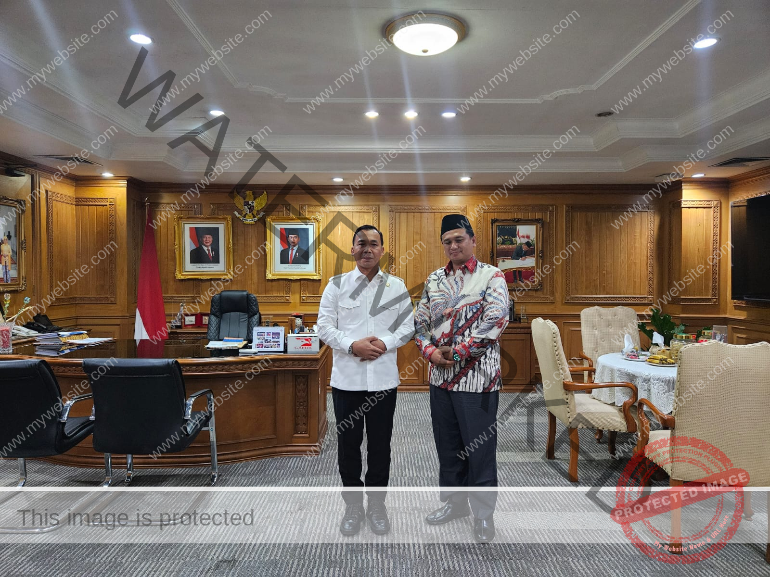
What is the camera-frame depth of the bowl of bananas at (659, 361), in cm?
348.3
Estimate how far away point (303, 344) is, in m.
3.693
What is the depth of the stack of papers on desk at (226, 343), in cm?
396.3
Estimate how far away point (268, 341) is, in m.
3.742
